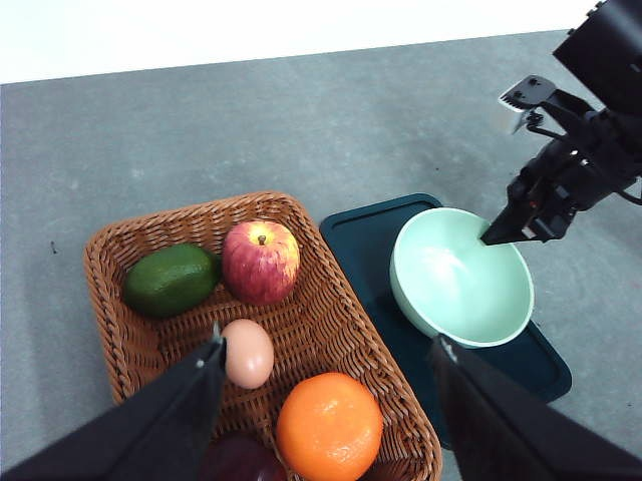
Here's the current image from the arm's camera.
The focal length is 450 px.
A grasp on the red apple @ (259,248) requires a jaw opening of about 6.7 cm.
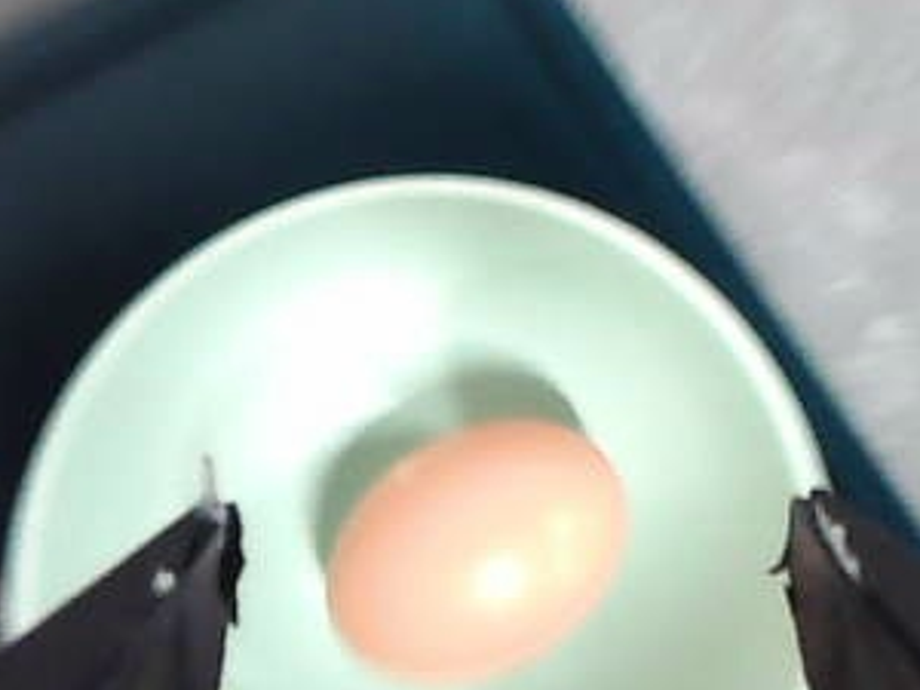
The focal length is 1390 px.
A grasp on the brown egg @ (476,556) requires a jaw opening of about 5.9 cm.
